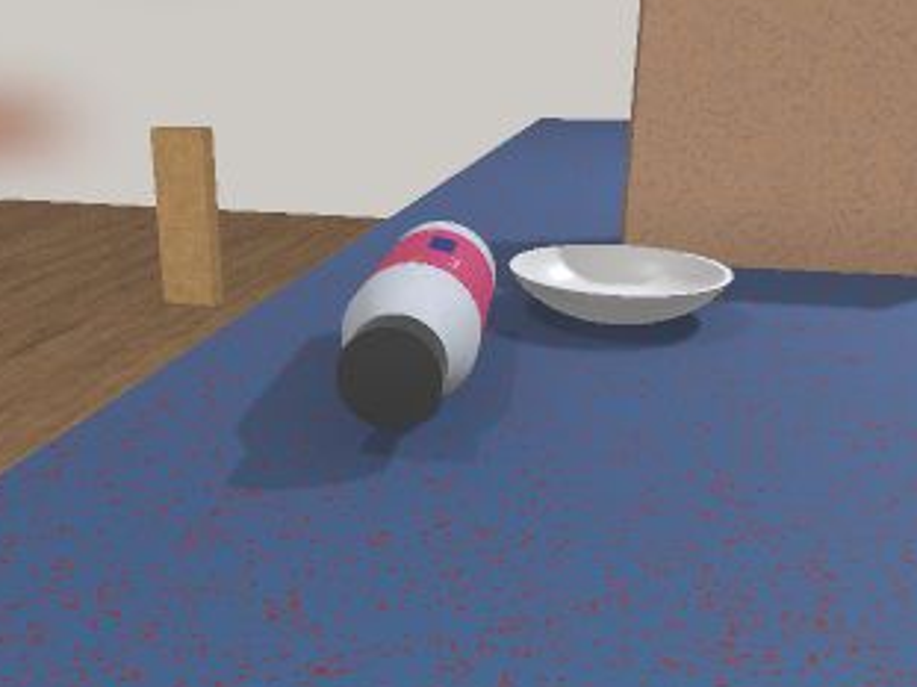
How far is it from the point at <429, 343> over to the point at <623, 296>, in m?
0.124 m
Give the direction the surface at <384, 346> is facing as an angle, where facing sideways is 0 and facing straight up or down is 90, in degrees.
1 degree
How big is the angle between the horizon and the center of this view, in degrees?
18 degrees
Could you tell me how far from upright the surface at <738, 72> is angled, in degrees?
0 degrees
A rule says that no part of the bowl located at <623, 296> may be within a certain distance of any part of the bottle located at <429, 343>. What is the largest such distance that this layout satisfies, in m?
0.017 m
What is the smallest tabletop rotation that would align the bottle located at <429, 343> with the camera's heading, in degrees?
6 degrees
